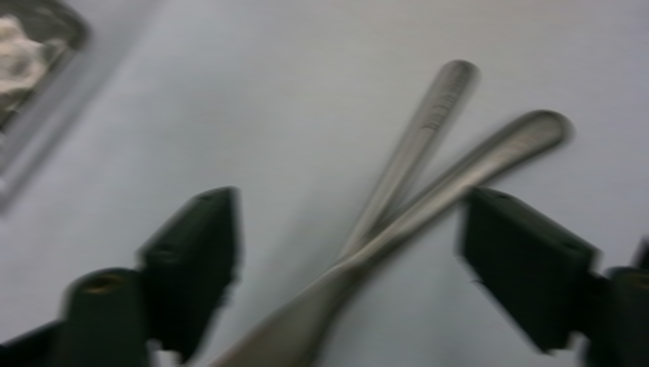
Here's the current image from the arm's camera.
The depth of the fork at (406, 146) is 6 inches.
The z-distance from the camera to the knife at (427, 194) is 6 inches.
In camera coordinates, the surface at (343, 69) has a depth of 6 inches.
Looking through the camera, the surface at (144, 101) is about 6 inches away.
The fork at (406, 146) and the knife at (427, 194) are 1 inch apart.
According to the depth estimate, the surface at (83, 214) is 6 inches from the camera.
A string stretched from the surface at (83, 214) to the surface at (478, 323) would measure 7 inches.
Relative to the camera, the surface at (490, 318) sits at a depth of 5 inches.
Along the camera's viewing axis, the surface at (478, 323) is 5 inches out.
